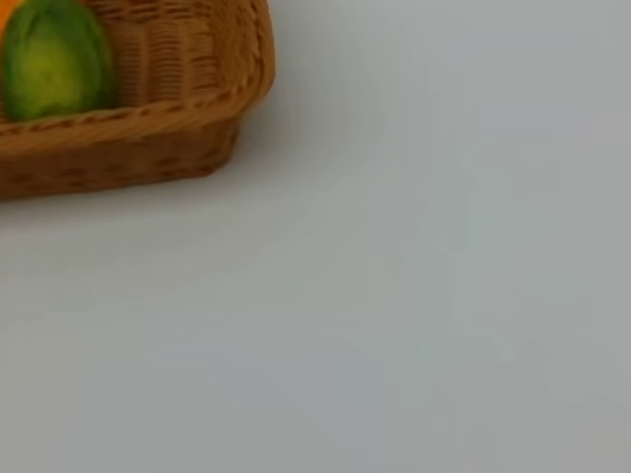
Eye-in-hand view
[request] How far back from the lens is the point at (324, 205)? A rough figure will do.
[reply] Roughly 535 millimetres.
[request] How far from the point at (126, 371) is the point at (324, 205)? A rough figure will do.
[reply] Estimated: 138 millimetres.
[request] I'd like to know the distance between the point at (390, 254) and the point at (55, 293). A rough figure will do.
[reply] roughly 168 millimetres
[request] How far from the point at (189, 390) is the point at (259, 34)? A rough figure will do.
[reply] Estimated: 193 millimetres.
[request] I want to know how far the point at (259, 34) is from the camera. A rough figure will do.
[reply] The depth is 535 millimetres.
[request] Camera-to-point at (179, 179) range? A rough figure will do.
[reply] It's about 553 millimetres away.
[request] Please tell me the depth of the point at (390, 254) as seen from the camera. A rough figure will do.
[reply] 508 millimetres, roughly.
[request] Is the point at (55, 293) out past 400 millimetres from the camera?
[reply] Yes.
